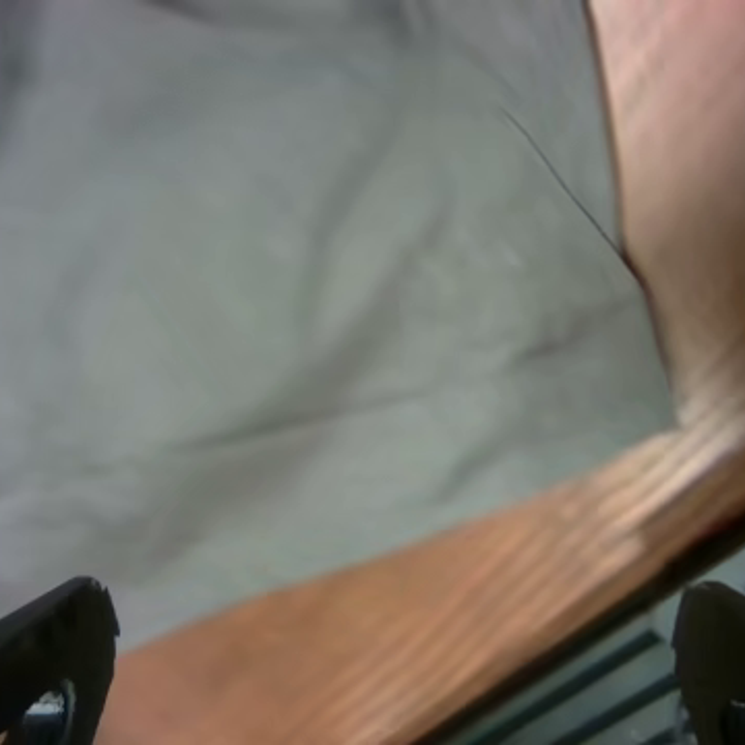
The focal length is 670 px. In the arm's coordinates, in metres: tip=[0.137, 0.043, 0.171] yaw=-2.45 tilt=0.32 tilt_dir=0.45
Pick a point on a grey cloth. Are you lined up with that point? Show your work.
Grey cloth: pixel (181, 267)
Spot straight below the gripper: (540, 306)
Error right in the picture ≈ -0.162 m
Error up in the picture ≈ 0.003 m
Picture right, in the arm's axes = (cos(yaw), sin(yaw)) = (cos(-2.45), sin(-2.45)) = (-0.770, -0.638)
Picture up, in the arm's axes = (-sin(yaw), cos(yaw)) = (0.638, -0.770)
Move = error right * picture right + error up * picture up = -0.162 * (-0.770, -0.638) + 0.003 * (0.638, -0.770) = (0.127, 0.101) m
Goal = tip + move = (0.137, 0.043) + (0.127, 0.101) = (0.264, 0.144) m
Distance to move = sqrt(0.127^2 + 0.101^2) = 0.162 m
Lined up (within 0.02 m)? 0.162 >= 0.02, so no
